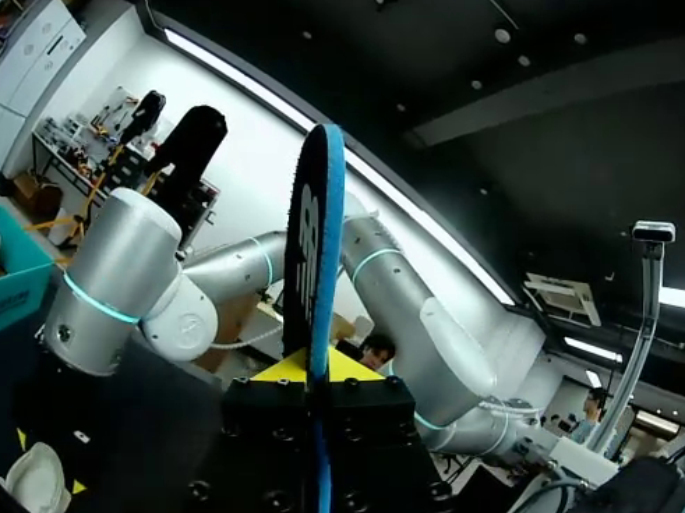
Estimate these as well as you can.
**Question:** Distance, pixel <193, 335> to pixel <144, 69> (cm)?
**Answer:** 378.8 cm

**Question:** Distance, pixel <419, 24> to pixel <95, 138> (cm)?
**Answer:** 346.8 cm

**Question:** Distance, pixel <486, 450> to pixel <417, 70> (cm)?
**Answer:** 284.2 cm

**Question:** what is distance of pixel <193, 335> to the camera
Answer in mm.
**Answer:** 327 mm from the camera.

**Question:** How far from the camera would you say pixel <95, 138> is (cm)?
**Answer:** 222.0 cm, roughly.

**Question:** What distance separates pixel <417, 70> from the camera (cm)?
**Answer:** 229.1 cm from the camera.

